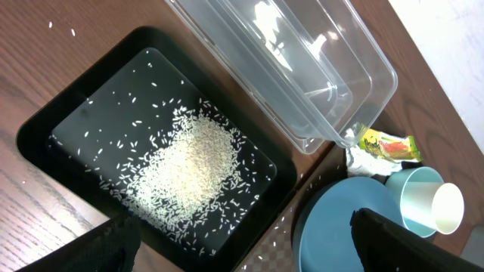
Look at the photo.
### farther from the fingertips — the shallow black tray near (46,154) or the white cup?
The white cup.

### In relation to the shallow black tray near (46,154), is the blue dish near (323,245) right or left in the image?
Right.

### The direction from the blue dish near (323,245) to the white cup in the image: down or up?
Up.

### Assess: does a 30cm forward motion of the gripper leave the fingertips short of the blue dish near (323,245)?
No.

